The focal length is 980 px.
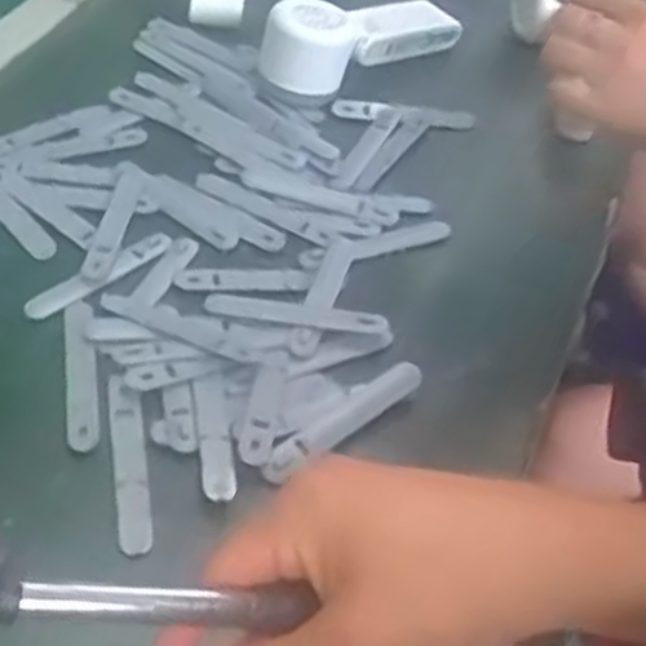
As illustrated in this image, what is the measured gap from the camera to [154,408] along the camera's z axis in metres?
0.467

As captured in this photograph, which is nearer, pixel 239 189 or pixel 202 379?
pixel 202 379

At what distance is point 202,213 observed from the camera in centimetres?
56.9

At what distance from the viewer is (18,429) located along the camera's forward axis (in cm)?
45.4

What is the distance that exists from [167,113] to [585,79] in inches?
10.11

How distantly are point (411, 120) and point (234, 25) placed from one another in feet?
0.539

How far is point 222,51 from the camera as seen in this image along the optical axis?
689 mm

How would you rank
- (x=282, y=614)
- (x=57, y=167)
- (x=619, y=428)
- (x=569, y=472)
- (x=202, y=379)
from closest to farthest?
1. (x=282, y=614)
2. (x=619, y=428)
3. (x=202, y=379)
4. (x=57, y=167)
5. (x=569, y=472)

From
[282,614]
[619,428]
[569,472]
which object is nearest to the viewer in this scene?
[282,614]

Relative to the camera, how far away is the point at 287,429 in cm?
46.6

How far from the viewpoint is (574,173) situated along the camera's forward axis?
64.8cm

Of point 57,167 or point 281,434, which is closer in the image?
point 281,434

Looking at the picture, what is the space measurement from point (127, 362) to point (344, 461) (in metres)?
0.168

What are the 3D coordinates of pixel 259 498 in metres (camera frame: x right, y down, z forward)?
(-0.030, 0.079, 0.448)

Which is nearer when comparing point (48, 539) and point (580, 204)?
point (48, 539)

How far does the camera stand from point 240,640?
0.333m

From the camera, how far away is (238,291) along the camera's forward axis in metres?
0.528

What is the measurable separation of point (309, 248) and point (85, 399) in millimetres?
163

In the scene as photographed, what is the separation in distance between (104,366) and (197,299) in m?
0.069

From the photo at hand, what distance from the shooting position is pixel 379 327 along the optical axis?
0.508m

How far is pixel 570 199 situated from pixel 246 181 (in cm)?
20.7

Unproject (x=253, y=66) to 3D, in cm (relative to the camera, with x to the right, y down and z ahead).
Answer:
(-4.7, -17.5, 65.4)

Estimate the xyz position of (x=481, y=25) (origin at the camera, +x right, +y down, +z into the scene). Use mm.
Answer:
(117, -224, 740)
